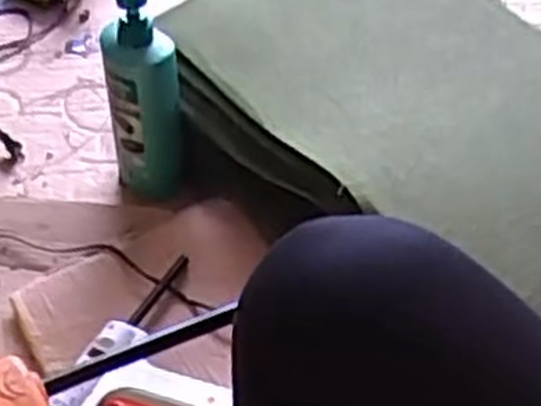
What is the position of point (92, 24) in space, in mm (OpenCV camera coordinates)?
(-240, -240, 1352)

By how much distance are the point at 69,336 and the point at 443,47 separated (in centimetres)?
48.5

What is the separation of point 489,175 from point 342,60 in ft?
0.69

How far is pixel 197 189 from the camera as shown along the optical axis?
111.8cm

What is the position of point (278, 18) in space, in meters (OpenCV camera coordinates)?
(0.007, -0.201, 1.135)

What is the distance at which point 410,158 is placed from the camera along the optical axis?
3.138 ft

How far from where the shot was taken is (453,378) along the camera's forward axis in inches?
17.69

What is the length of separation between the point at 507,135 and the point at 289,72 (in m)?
0.22

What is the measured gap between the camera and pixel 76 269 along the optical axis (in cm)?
102.3

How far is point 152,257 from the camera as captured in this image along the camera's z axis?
3.374 ft

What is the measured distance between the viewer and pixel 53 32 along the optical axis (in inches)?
52.91

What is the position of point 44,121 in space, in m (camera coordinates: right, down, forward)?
(-0.275, -0.101, 1.211)

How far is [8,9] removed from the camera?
1.38 meters

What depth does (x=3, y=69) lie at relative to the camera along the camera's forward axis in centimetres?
129.2

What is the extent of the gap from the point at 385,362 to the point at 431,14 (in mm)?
735

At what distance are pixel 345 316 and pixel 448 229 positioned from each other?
0.48 m

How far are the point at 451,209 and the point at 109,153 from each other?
438mm

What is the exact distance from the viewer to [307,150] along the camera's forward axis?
0.95 m
